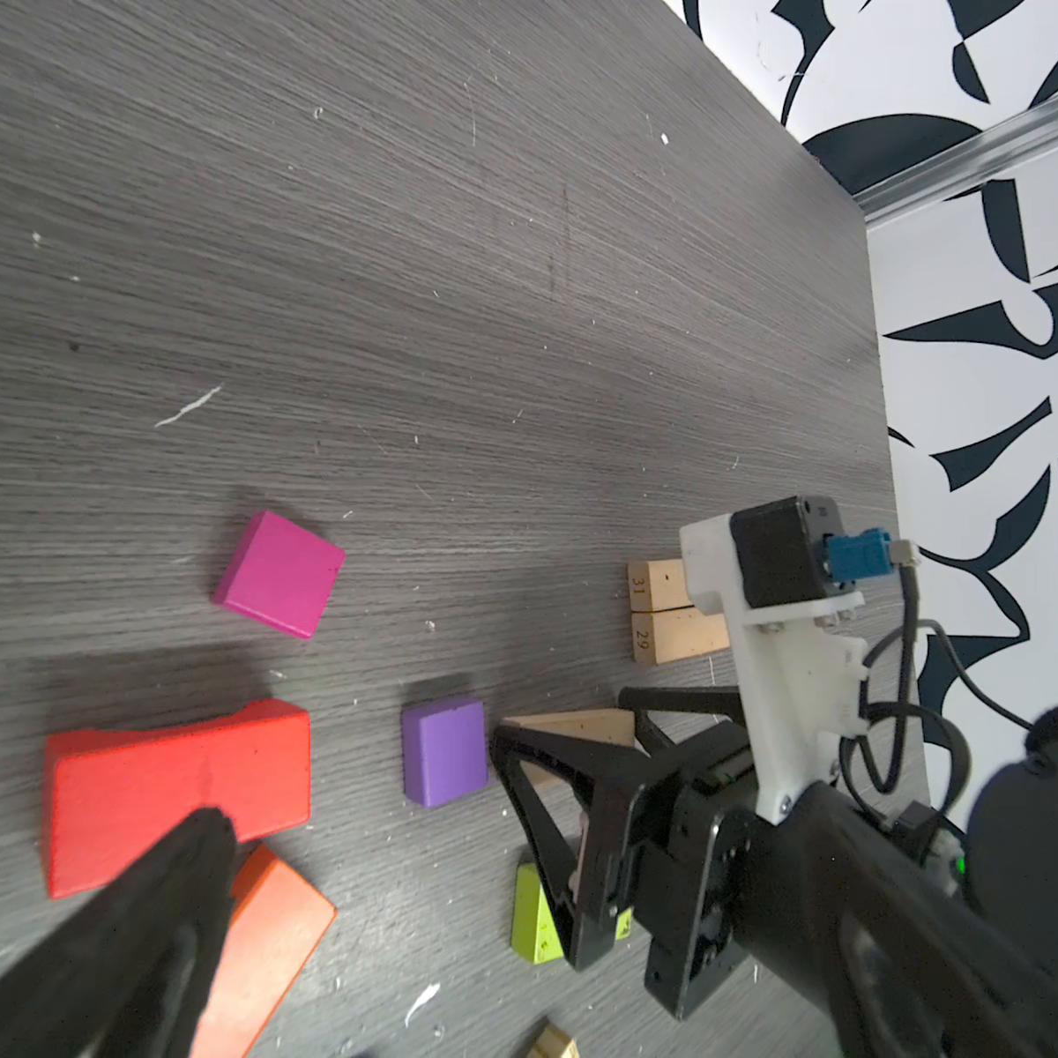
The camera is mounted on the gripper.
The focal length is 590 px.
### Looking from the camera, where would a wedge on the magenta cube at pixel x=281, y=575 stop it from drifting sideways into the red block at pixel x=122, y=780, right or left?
Left

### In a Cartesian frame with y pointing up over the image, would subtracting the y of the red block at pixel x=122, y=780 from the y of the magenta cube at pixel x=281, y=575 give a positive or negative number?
Positive

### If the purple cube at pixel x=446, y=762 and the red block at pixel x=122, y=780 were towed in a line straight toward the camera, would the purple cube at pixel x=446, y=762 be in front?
No

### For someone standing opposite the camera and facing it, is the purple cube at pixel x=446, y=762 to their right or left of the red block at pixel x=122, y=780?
Left

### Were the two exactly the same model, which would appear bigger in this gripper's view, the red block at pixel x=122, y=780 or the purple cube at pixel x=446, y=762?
The red block

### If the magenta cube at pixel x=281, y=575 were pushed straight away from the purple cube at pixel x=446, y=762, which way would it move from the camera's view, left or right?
Left

